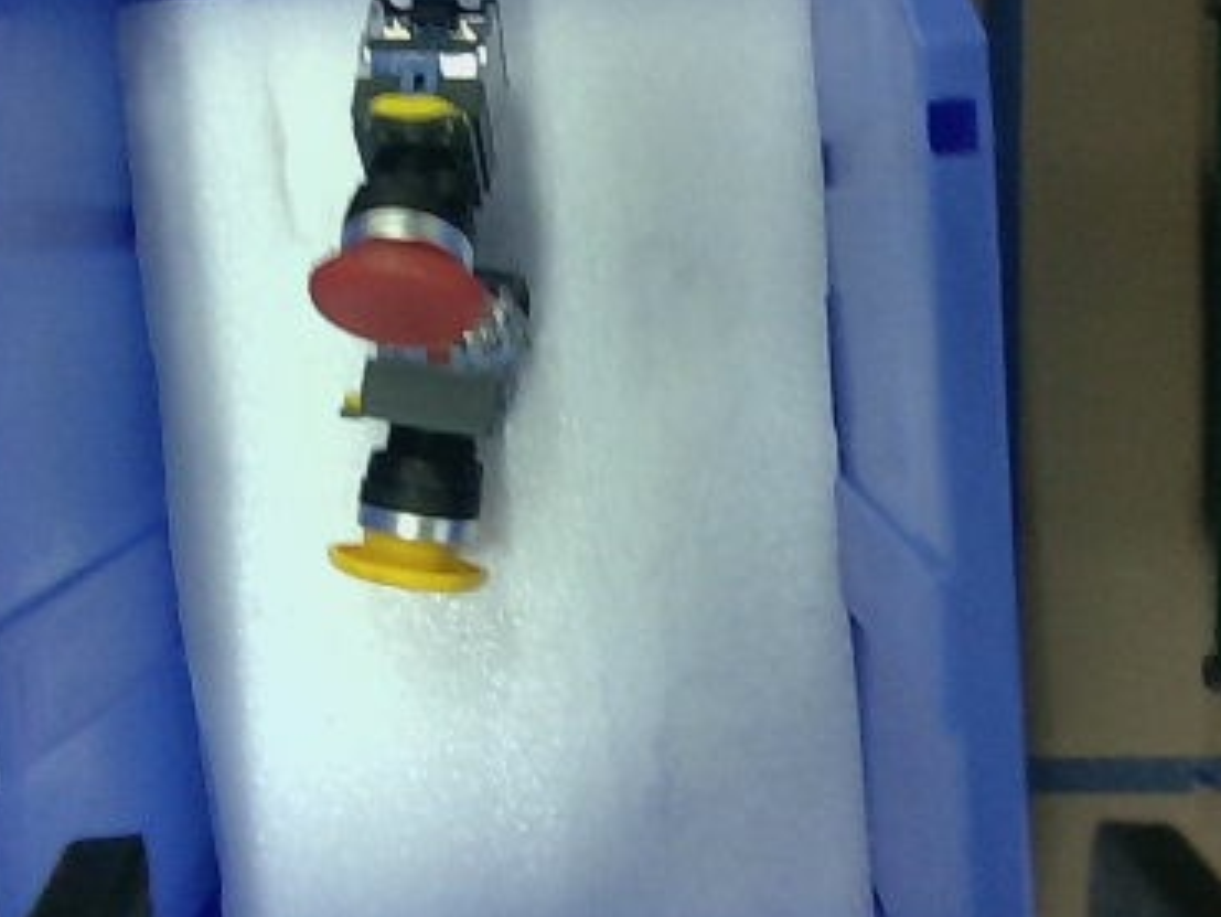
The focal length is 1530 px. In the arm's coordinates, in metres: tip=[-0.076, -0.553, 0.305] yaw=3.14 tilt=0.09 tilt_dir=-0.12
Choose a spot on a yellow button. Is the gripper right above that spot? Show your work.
Yellow button: pixel (411, 564)
Spot straight below the gripper: (626, 424)
Gap right in the picture ≈ -0.057 m
Gap up in the picture ≈ -0.032 m
Picture right, in the arm's axes = (cos(yaw), sin(yaw)) = (cos(3.14), sin(3.14)) = (-1.000, 0.002)
Picture up, in the arm's axes = (-sin(yaw), cos(yaw)) = (-0.002, -1.000)
Move = gap right × picture right + gap up × picture up = -0.057 × (-1.000, 0.002) + (-0.032) × (-0.002, -1.000) = (0.057, 0.032) m
Goal = tip + move = (-0.076, -0.553) + (0.057, 0.032) = (-0.019, -0.521) m
Length of the move = √(0.057² + 0.032²) = 0.065 m
Lined up (within 0.02 m)? 0.065 ≥ 0.02, so no
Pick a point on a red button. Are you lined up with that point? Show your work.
Red button: pixel (405, 289)
Spot straight below the gripper: (626, 424)
Gap right in the picture ≈ -0.054 m
Gap up in the picture ≈ 0.042 m
Picture right, in the arm's axes = (cos(yaw), sin(yaw)) = (cos(3.14), sin(3.14)) = (-1.000, 0.002)
Picture up, in the arm's axes = (-sin(yaw), cos(yaw)) = (-0.002, -1.000)
Move = gap right × picture right + gap up × picture up = -0.054 × (-1.000, 0.002) + 0.042 × (-0.002, -1.000) = (0.054, -0.042) m
Goal = tip + move = (-0.076, -0.553) + (0.054, -0.042) = (-0.022, -0.595) m
Length of the move = √(0.054² + (-0.042)²) = 0.068 m
Lined up (within 0.02 m)? 0.068 ≥ 0.02, so no
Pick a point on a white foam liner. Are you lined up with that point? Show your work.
White foam liner: pixel (646, 676)
Spot straight below the gripper: (626, 424)
Gap right in the picture ≈ 0.005 m
Gap up in the picture ≈ -0.073 m
Picture right, in the arm's axes = (cos(yaw), sin(yaw)) = (cos(3.14), sin(3.14)) = (-1.000, 0.002)
Picture up, in the arm's axes = (-sin(yaw), cos(yaw)) = (-0.002, -1.000)
Move = gap right × picture right + gap up × picture up = 0.005 × (-1.000, 0.002) + (-0.073) × (-0.002, -1.000) = (-0.005, 0.073) m
Goal = tip + move = (-0.076, -0.553) + (-0.005, 0.073) = (-0.081, -0.480) m
Length of the move = √((-0.005)² + 0.073²) = 0.073 m
Lined up (within 0.02 m)? 0.073 ≥ 0.02, so no
